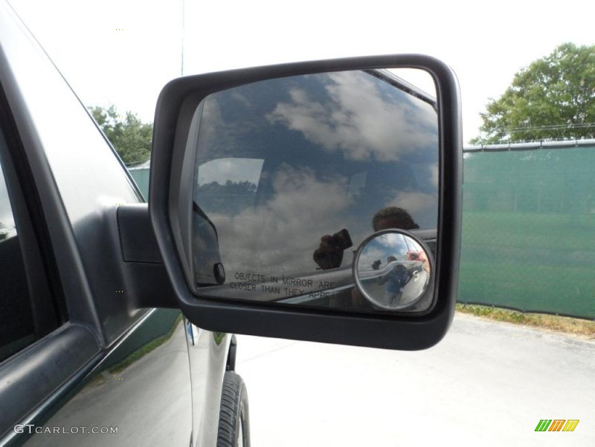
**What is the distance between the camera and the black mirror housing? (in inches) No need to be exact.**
about 25 inches

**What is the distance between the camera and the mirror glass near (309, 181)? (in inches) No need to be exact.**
about 26 inches

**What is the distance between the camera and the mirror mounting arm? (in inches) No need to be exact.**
about 28 inches

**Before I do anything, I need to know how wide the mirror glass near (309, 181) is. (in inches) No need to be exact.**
about 9 inches

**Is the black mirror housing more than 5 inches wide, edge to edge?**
yes

